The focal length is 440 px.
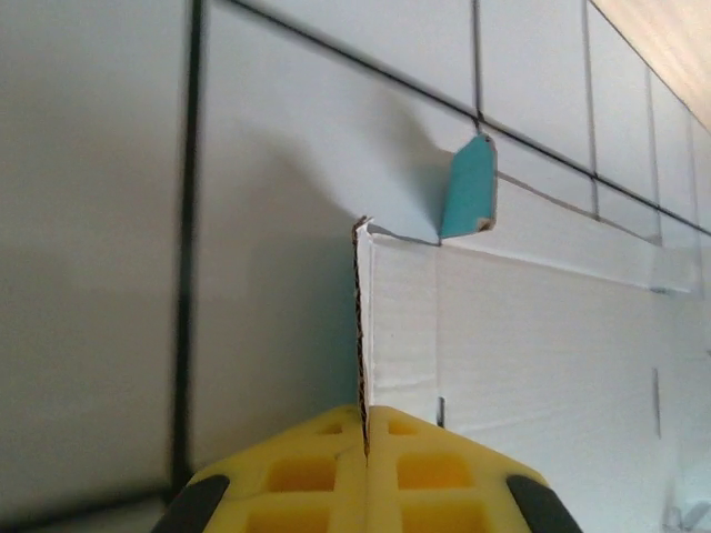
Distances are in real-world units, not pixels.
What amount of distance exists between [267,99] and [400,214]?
0.156 ft

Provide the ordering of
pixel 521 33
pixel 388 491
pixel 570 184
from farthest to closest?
pixel 570 184
pixel 521 33
pixel 388 491

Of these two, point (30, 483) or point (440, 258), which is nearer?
point (30, 483)

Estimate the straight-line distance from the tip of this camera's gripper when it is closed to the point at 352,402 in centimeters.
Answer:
1.5

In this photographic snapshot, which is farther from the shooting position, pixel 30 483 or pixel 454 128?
pixel 454 128

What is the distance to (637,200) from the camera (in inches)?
10.15

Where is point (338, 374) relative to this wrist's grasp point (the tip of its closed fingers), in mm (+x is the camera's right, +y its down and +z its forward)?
(-5, -9, 13)

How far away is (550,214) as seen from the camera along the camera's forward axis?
0.605ft

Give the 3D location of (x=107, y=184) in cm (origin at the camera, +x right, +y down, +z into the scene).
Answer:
(-4.3, -1.5, 7.7)

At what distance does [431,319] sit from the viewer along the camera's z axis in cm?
13.0

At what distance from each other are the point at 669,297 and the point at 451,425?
23.6 centimetres

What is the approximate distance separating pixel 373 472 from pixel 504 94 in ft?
0.495

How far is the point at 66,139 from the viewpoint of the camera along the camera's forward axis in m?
0.073

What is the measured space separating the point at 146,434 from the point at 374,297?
0.202 feet

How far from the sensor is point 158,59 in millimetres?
84

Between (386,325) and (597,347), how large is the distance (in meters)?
0.140

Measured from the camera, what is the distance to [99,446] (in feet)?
0.239

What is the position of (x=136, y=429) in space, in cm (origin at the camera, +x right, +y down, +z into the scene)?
(-3.8, 2.8, 7.7)

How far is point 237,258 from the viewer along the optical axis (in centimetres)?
9.2

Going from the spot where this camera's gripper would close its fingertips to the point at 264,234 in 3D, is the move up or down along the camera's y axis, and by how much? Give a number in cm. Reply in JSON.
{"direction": "up", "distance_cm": 4.2}

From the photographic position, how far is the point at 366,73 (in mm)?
120

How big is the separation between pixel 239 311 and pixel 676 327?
0.312m

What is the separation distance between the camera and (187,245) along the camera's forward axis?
85 mm

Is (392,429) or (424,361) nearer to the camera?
(392,429)

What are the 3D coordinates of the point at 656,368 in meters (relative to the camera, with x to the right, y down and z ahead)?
(0.180, 0.059, 0.259)

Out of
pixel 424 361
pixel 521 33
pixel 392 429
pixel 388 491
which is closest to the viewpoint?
pixel 388 491

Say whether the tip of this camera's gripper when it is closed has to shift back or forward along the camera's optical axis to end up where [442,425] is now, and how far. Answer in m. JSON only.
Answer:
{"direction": "forward", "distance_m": 0.036}
